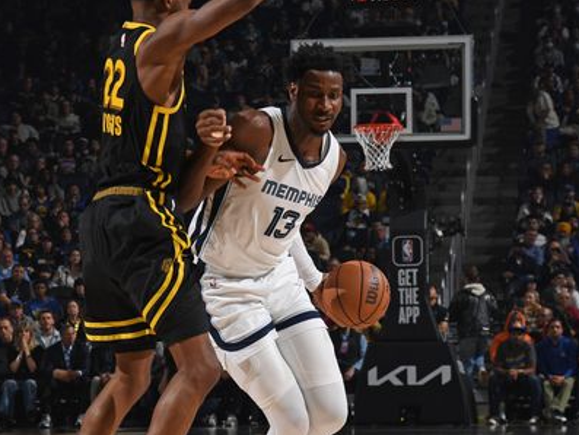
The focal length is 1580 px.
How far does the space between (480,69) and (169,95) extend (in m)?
17.1

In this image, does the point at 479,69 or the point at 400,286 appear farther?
the point at 479,69

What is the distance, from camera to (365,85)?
14703mm

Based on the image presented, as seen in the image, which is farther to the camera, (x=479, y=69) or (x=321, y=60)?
(x=479, y=69)

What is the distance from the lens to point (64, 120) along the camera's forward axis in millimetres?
21109

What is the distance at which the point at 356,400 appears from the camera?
1445 cm

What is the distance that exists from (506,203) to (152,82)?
1567 cm

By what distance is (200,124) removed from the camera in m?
5.18

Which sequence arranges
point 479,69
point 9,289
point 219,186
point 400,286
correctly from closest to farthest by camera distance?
point 219,186, point 400,286, point 9,289, point 479,69

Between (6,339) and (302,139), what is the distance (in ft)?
33.6

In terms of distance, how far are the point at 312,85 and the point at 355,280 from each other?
3.96 feet

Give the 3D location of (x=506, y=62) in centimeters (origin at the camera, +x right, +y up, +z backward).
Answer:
(313, 224, -2292)

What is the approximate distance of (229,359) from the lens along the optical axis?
571 cm

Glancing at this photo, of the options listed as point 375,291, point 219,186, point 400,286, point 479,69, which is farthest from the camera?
point 479,69

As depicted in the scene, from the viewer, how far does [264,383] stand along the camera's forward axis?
18.5 ft

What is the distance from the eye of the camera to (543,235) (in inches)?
701

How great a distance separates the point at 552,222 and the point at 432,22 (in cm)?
408

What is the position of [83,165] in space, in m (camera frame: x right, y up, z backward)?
(-2.60, 0.66, -19.96)

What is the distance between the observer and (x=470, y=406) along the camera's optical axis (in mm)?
14560

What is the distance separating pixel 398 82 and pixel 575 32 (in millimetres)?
8273

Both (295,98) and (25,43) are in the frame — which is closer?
(295,98)

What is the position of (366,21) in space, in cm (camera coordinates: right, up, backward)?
(72, 183, -1486)

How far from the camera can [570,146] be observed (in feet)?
63.3
